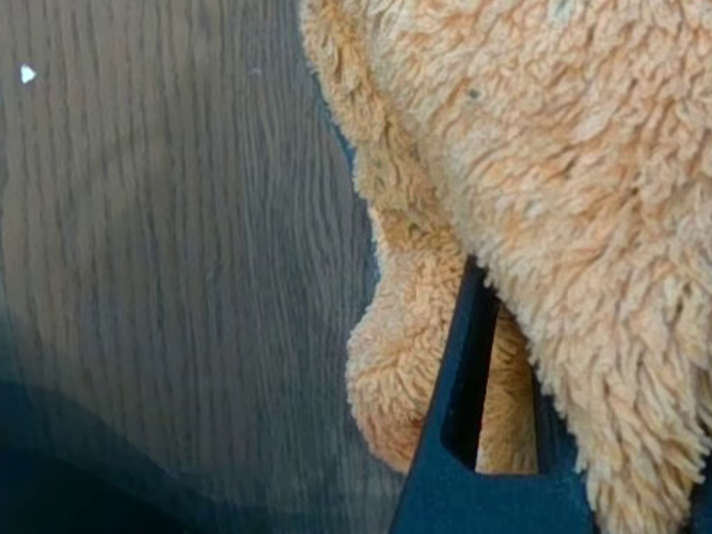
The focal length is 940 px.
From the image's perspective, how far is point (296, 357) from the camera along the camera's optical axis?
49.4 centimetres

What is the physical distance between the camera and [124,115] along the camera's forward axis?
0.448 meters

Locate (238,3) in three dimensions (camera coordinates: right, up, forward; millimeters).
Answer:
(-52, 115, 413)

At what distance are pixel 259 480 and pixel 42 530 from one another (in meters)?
0.119

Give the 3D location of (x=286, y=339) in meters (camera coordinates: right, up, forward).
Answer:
(-0.036, -0.036, 0.491)

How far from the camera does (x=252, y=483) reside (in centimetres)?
54.0

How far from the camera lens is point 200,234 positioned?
0.470 metres

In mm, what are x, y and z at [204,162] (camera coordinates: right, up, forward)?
(-71, 50, 452)

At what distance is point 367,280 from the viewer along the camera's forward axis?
46.7 centimetres

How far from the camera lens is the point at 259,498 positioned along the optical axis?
0.543 metres

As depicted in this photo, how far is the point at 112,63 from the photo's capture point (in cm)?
43.7

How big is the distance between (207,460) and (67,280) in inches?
4.89

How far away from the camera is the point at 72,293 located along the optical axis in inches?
19.65

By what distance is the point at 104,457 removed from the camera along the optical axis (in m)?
0.547
